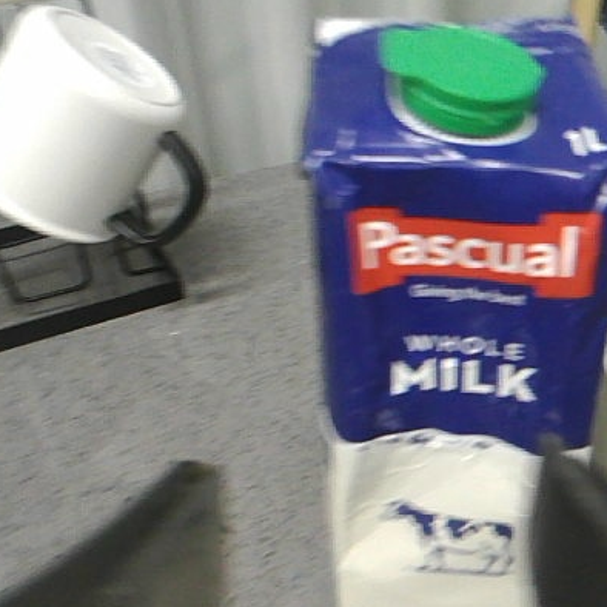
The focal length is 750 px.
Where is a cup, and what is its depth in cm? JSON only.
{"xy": [71, 116], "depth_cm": 35.1}
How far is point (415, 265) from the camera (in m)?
0.17
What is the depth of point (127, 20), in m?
0.51
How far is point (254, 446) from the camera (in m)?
0.36
